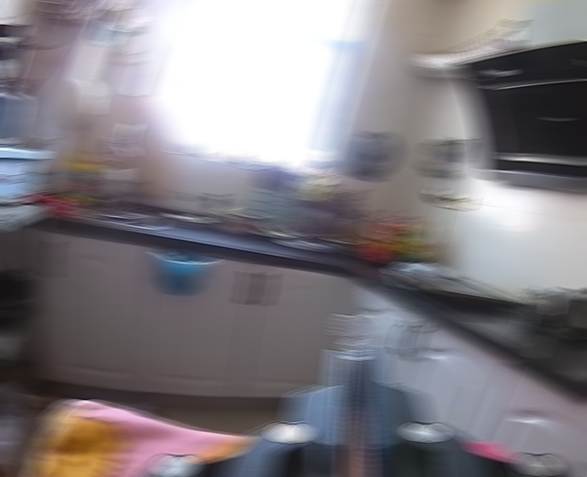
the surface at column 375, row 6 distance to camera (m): 1.96
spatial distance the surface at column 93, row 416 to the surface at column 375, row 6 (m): 2.44
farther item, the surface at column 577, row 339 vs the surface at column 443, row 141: surface at column 443, row 141
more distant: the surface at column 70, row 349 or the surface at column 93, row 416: surface at column 70, row 349
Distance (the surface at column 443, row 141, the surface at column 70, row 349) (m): 2.13
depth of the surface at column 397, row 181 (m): 2.12
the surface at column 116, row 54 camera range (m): 1.50
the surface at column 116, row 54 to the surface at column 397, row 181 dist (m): 1.75
